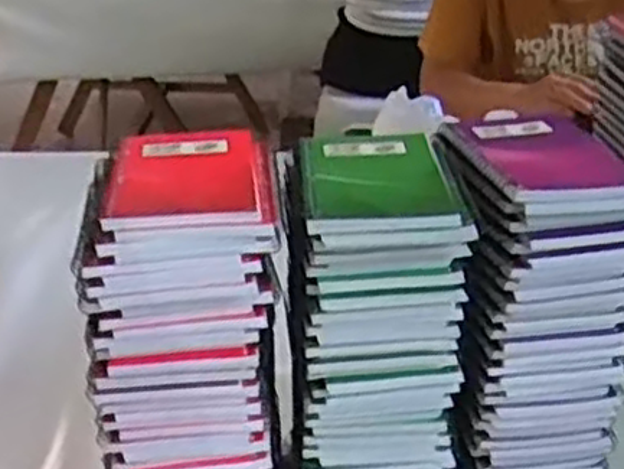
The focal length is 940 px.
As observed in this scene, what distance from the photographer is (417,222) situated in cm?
49.5

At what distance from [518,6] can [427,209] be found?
3.668ft

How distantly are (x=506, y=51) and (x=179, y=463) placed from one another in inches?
45.84

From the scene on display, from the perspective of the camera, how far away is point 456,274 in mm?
514

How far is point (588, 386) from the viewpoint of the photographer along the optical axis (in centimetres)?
57.6

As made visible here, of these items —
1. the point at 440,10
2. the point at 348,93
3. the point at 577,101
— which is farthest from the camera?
the point at 348,93

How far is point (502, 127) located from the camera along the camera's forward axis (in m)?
0.61

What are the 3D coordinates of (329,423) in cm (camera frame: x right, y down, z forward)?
(1.0, 11.2, 55.9)

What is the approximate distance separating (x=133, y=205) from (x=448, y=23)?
3.701ft

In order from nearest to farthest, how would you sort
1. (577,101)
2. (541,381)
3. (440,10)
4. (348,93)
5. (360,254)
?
(360,254) → (541,381) → (577,101) → (440,10) → (348,93)

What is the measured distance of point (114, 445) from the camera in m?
0.55

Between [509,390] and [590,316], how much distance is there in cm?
6.6

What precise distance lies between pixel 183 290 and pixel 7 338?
54.5cm

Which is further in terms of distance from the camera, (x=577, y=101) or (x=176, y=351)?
(x=577, y=101)

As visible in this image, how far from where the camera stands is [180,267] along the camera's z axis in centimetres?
50.4

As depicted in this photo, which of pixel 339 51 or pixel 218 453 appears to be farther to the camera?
pixel 339 51

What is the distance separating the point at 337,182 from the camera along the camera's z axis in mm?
535

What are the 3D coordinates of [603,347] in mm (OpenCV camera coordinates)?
(178, 69, 563)

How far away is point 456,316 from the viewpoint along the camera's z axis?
53.1cm

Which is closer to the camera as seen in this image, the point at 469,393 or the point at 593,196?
the point at 593,196

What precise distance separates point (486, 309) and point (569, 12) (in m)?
1.09

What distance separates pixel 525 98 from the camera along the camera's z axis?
1.38 metres

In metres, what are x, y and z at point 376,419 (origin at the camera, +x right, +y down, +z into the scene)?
(0.039, 0.110, 0.559)
